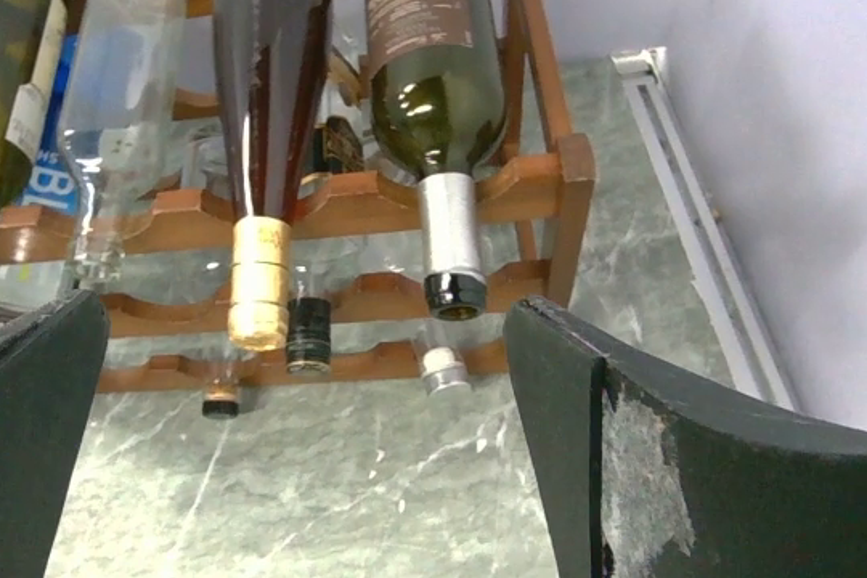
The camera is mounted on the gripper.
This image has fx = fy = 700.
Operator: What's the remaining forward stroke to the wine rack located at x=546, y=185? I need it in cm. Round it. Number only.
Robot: 16
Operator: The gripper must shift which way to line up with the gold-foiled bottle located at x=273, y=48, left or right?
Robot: left
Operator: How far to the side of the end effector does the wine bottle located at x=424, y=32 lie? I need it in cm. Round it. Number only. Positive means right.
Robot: 5
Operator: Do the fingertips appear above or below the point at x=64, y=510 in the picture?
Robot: above
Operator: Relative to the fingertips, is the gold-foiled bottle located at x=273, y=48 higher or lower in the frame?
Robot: higher
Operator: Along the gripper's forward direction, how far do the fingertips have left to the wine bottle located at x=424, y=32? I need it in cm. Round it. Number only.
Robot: 23
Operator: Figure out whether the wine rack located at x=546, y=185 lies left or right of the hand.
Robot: right
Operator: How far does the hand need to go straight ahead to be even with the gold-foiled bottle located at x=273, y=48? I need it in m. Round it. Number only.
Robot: 0.24
